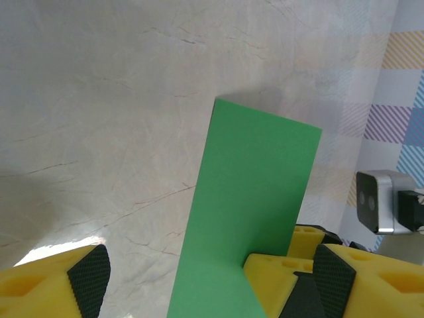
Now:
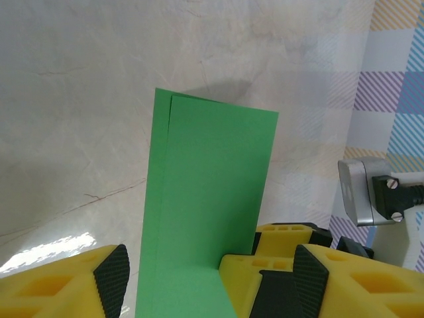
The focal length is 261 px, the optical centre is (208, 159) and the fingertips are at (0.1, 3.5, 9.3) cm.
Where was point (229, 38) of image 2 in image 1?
[278, 74]
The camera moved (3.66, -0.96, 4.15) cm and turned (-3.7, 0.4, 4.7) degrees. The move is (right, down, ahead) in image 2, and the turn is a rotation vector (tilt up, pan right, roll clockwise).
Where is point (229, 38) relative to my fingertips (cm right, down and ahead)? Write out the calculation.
Same point in image 1: (278, 74)
Lens distortion: small
Corrected for the turn = (278, 74) rotated by (3.7, -0.4, -4.7) degrees = (270, 50)
Parallax in x = 270 - 229 = 41 px
Pixels from centre = 270 - 208 = 62 px
Depth = (focal length · move right - pixels from centre · move ahead) / parallax = (261 · 3.66 - 62 · 4.15) / 41 = (955.26 - 257.3) / 41 = 697.96 / 41 = 17.0 cm
Right of the camera = (x - centre x) · depth / focal length = (229 - 208) · 17.0 / 261 = 1.4 cm
Down from the camera = (y - centre y) · depth / focal length = (38 - 159) · 17.0 / 261 = -7.9 cm
From the fingertips = (right, down, depth) - fingertips = (1.4, -7.9, 17.0) - (0.1, 3.5, 9.3) = (1.3, -11.4, 7.7) cm
Would the fingertips close on that exact spot? no
